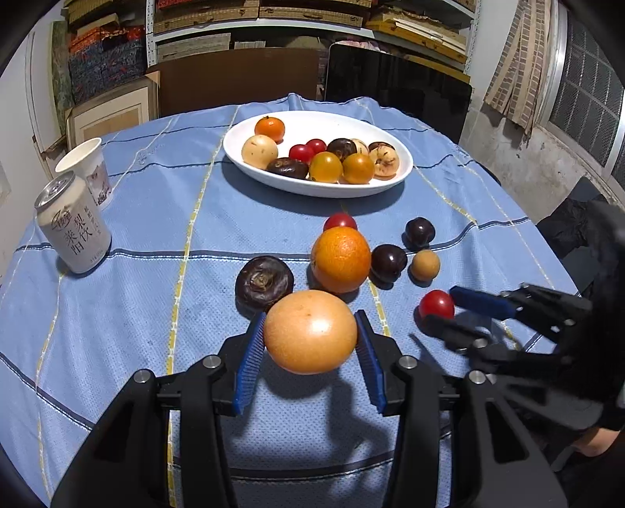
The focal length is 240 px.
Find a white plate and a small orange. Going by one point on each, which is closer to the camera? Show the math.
White plate: pixel (304, 126), depth ≈ 36.6 cm
Small orange: pixel (341, 253), depth ≈ 15.6 cm
Comparison: 15.6 < 36.6
Closer to the camera: small orange
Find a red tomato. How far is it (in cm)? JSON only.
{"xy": [437, 302], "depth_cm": 15.7}
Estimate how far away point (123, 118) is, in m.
0.794
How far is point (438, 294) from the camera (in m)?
0.160
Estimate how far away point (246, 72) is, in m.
0.901
